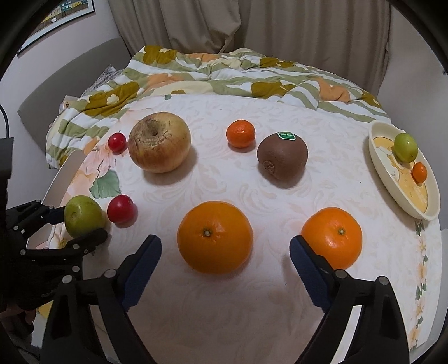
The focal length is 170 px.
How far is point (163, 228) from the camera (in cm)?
16.4
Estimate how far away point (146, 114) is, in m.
0.281
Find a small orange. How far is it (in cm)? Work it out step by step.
Pixel: (240, 133)
Edge pixels: (226, 133), (255, 133)
Size in the image = 255 - 226 = 29 px
Physical size: about 3.5 cm
Depth = focal length * physical size / size in the image = 170 * 3.5 / 29 = 20.5 cm
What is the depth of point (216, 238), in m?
0.110
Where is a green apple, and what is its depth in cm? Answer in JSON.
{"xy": [83, 215], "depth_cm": 13.3}
